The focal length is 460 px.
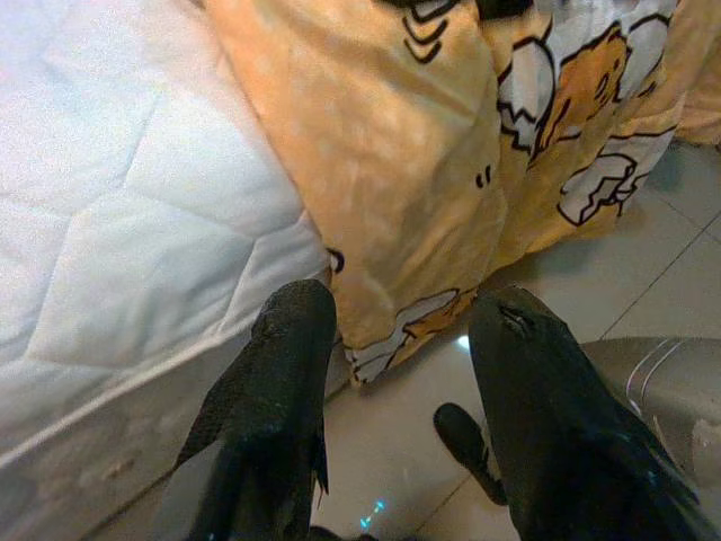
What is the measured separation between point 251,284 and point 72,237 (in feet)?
0.38

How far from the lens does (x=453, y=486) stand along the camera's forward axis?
2.609 feet

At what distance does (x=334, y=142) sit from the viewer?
326mm

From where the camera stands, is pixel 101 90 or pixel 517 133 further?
pixel 517 133

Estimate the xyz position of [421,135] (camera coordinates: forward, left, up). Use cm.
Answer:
(35.9, -4.4, 10.8)

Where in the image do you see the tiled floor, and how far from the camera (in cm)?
(631, 293), 95.8 cm

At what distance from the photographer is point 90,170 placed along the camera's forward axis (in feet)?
0.94

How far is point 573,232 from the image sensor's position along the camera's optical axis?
0.75 meters

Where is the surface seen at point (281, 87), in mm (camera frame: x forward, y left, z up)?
(306, 56, 125)

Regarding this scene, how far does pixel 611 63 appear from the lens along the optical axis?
48.9 cm

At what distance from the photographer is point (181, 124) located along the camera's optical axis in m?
0.31

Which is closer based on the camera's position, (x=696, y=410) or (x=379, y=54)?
(x=696, y=410)

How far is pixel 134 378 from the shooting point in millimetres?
313

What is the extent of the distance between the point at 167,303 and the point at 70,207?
8.1 centimetres

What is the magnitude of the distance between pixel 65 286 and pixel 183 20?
21.7cm

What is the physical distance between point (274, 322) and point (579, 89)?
511 mm

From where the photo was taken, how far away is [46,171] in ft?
0.92

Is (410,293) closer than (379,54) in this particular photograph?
No
